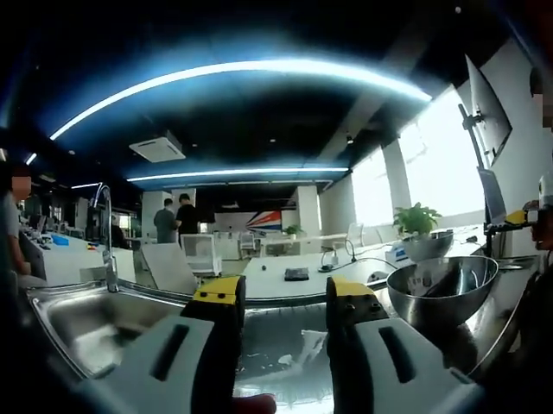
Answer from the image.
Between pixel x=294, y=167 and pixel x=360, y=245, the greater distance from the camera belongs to pixel x=294, y=167.
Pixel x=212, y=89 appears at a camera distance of 2.11 m.
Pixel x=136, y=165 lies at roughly 3.47 m from the camera.
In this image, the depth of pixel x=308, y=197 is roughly 5.94 m.
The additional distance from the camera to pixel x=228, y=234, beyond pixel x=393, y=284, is 5.40 m.
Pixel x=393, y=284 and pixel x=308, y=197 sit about 5.75 m from each other.
